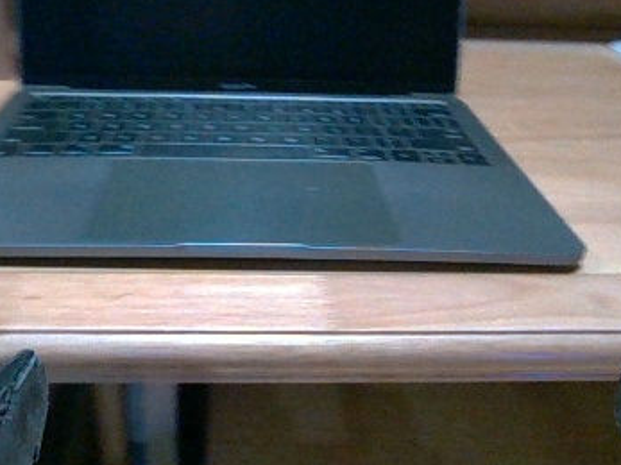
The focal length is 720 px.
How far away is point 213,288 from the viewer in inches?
11.57

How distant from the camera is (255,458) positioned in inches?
12.53

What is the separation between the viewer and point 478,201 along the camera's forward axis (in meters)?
0.362

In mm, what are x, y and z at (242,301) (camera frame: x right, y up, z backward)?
(-28, -28, -287)

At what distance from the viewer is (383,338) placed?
276 millimetres

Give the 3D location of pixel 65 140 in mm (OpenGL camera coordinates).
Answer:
(-139, 52, -399)

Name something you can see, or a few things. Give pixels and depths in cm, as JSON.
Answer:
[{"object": "laptop", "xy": [237, 177], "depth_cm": 36.8}]

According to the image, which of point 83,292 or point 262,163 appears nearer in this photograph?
point 83,292

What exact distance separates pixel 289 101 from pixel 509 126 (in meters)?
0.151

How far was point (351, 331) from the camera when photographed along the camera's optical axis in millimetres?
276

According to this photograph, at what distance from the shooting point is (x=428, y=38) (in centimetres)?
49.3

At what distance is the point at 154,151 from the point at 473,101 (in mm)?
257

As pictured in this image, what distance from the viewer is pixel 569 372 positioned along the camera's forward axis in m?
0.289

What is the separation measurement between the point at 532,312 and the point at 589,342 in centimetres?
2.4

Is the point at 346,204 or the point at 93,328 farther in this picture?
the point at 346,204

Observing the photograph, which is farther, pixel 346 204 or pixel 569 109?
pixel 569 109

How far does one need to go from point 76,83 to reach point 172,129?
4.23 inches

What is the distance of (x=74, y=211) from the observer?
32.4cm
